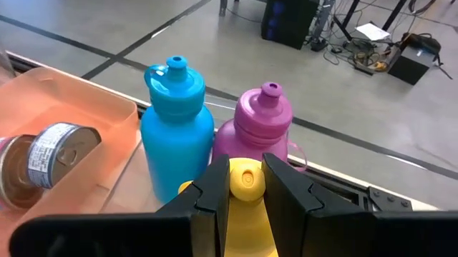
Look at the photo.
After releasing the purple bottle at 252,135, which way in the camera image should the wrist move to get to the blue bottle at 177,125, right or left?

left

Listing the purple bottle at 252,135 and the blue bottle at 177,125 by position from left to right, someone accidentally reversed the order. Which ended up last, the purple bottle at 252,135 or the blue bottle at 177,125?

the blue bottle

